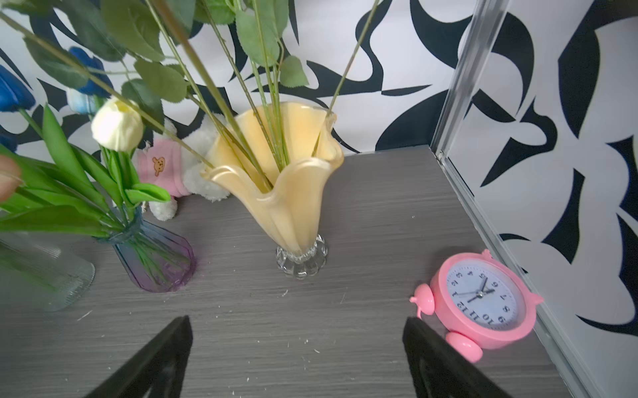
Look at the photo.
If air were blown at the leaf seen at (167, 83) from the outside inward toward the photo's middle, which way would the leaf be pushed, right or left?
1. right
2. left
Answer:
1. right
Which side of the image, left or right, is farther from the leaf?
1. right
2. left
Answer:
1. right
Scrolling through this picture from its upper end, which of the pink alarm clock or the leaf do you come across first?
1. the pink alarm clock
2. the leaf
Answer:
2. the leaf
Reading the image from its right edge, does the plush toy come later than the pink alarm clock?
1. yes
2. no
Answer:
1. yes
Scanning this photo from top to bottom, which do you reach first, the plush toy or the pink alarm clock?
1. the plush toy
2. the pink alarm clock
Answer:
1. the plush toy
Which way should I push the plush toy to get it closer to the pink alarm clock: left or right, from the camera's view?
1. right
2. left
Answer:
1. right
